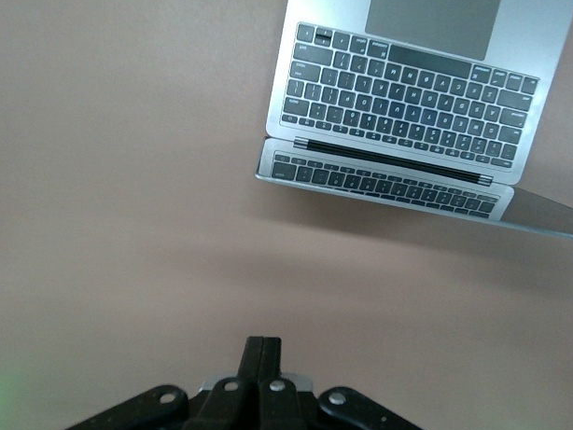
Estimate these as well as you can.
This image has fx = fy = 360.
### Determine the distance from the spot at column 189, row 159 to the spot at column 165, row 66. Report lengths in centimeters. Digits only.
9.8

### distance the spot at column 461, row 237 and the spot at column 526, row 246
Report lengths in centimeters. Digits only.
8.7

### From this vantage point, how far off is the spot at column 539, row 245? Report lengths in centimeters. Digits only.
44.6

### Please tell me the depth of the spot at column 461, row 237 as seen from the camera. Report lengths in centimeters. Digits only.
43.7

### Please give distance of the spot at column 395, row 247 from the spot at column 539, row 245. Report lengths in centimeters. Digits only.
18.5

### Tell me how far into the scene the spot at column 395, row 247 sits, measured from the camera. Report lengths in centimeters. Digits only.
43.4

